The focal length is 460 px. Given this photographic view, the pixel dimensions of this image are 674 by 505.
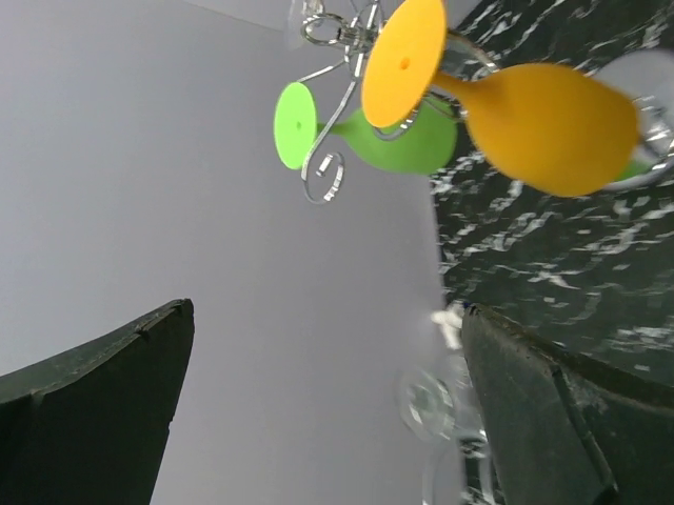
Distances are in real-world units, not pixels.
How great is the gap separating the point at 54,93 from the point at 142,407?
1.972 feet

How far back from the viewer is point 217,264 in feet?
1.980

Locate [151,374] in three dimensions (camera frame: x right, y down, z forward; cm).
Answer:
(-4.7, 3.1, 11.4)

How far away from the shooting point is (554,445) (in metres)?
0.087

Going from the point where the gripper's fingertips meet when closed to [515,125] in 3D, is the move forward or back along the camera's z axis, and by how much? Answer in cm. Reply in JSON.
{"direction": "forward", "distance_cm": 13.1}

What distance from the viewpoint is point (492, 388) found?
0.121m

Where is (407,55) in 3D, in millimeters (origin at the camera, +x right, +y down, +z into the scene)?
(39, -110, 254)

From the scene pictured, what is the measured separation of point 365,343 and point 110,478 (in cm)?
58.1

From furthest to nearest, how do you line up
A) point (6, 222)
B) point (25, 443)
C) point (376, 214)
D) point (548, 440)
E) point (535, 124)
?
1. point (376, 214)
2. point (6, 222)
3. point (535, 124)
4. point (548, 440)
5. point (25, 443)

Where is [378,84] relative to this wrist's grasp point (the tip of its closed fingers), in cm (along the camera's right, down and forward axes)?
(2.9, -12.0, 12.6)

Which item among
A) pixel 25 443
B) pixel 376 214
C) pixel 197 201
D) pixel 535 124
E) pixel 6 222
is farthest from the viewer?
pixel 376 214

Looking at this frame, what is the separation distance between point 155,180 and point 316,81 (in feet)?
1.060

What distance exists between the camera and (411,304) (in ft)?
2.336

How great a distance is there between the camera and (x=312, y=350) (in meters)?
0.624

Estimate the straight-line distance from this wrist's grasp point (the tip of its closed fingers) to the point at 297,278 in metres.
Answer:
0.500

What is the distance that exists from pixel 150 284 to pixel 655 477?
0.570 metres

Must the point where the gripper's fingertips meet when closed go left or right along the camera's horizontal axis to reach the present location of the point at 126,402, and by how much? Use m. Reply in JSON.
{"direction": "left", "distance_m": 0.043}

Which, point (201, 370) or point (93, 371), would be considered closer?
point (93, 371)

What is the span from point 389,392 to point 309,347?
137mm

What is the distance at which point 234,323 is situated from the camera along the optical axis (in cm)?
59.1

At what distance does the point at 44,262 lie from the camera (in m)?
0.514

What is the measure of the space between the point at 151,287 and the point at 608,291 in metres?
0.525

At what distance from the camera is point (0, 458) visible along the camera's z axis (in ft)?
0.206

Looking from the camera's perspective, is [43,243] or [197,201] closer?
[43,243]

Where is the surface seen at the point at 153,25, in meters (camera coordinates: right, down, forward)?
(-0.265, -0.327, 0.652)

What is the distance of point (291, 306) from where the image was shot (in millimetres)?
630

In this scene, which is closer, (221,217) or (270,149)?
(221,217)
